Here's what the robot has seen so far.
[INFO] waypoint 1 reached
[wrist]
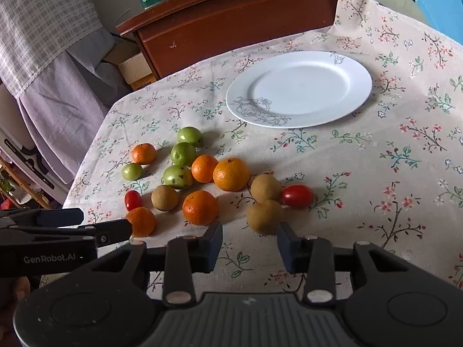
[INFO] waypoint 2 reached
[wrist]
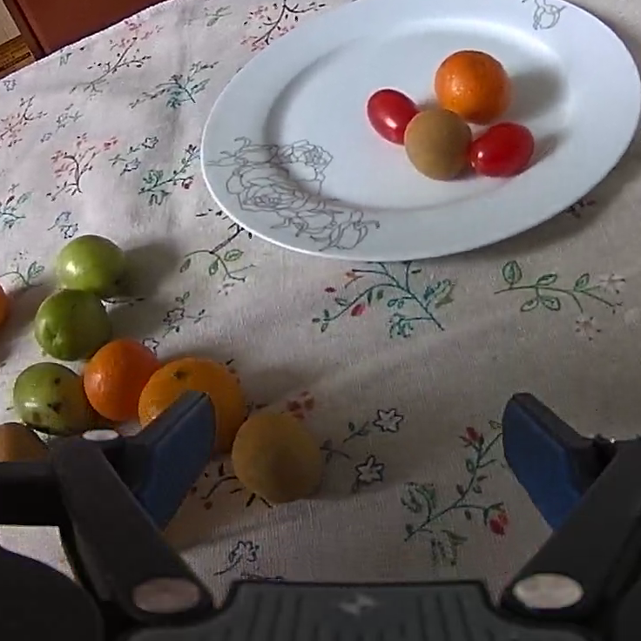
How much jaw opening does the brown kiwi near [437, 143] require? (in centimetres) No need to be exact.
about 3 centimeters
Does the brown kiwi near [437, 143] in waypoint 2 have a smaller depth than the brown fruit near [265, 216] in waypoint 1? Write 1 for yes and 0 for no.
0
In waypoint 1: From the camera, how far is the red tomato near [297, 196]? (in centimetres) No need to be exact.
about 19 centimeters
